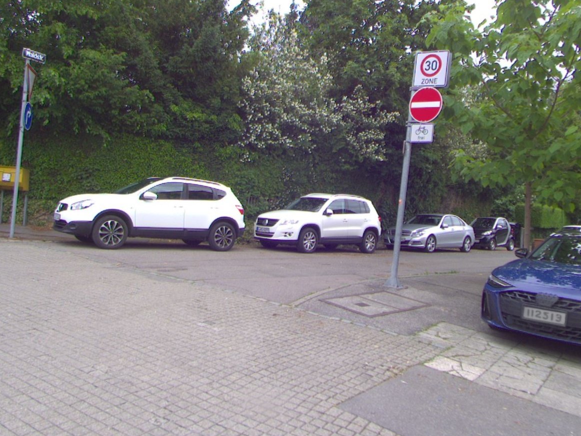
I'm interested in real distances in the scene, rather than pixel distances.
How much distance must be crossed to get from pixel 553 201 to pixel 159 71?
9.93 m

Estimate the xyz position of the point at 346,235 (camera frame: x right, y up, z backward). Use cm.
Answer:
(162, -48, -1420)

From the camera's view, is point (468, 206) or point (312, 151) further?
point (468, 206)

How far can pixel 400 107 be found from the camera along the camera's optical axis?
15831 millimetres

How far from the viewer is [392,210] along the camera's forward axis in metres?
19.3

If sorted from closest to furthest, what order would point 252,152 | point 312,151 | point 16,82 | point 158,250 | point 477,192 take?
point 158,250
point 16,82
point 252,152
point 312,151
point 477,192

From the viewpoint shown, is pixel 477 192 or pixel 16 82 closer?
pixel 16 82

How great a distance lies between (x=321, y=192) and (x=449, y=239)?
17.3ft

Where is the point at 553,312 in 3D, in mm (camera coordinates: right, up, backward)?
(2942, -1016, -5446)

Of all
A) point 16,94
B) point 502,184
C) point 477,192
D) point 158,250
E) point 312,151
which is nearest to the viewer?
point 502,184

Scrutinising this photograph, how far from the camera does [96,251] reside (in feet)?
32.4

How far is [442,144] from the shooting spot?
1946 centimetres

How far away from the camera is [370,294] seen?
793cm

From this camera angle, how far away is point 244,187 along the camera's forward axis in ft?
48.2

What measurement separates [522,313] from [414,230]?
38.6ft

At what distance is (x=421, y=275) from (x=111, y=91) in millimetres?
8600

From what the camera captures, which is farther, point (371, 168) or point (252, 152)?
point (371, 168)

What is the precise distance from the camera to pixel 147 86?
44.8 ft

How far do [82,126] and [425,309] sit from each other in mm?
10692

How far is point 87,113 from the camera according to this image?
13076mm

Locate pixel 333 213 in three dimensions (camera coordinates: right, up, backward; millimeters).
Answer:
(1211, 111, -13769)

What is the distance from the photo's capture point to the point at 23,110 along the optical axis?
35.2ft

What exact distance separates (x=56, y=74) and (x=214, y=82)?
4.10 meters
